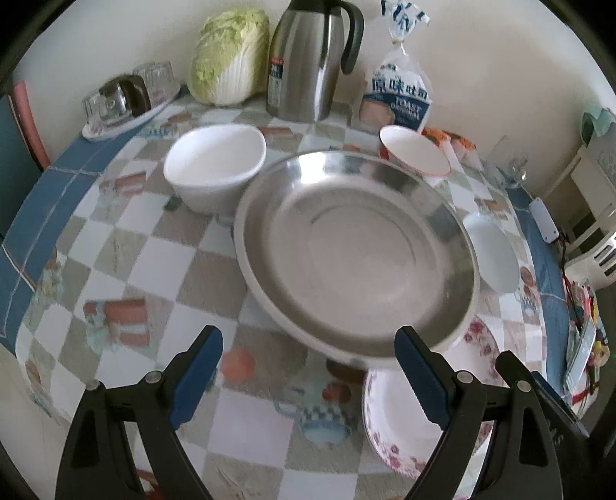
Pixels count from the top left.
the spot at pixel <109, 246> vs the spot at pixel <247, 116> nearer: The spot at pixel <109, 246>
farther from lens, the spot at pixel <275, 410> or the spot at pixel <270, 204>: The spot at pixel <270, 204>
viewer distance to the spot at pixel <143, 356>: 17.0 centimetres
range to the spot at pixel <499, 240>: 24.6 centimetres
